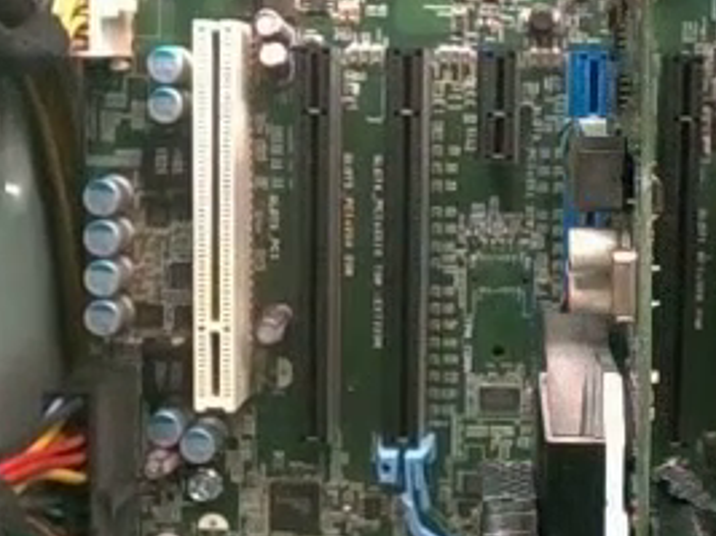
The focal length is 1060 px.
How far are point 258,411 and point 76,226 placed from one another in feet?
0.194

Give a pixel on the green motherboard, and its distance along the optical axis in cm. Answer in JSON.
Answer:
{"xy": [462, 347], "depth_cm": 24.7}

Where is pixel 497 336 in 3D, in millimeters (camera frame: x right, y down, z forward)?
(33, 16, 246)

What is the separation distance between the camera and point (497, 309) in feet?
0.802

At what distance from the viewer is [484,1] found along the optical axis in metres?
0.234

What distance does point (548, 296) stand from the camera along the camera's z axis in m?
0.242

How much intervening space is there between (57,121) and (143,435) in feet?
0.241

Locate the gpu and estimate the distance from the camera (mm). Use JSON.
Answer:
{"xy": [585, 467], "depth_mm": 123}

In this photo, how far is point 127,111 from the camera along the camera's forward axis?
0.249m

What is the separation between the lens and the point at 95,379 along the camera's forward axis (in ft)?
0.804

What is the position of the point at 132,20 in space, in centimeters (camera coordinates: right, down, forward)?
(-5.0, -5.6, 24.5)

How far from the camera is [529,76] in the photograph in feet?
0.771

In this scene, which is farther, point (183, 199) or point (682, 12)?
point (183, 199)

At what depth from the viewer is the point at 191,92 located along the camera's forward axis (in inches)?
9.69

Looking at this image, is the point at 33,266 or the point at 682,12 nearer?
the point at 682,12

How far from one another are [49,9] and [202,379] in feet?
0.277

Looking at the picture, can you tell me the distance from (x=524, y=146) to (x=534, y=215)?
16 mm

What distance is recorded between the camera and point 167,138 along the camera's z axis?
0.249m
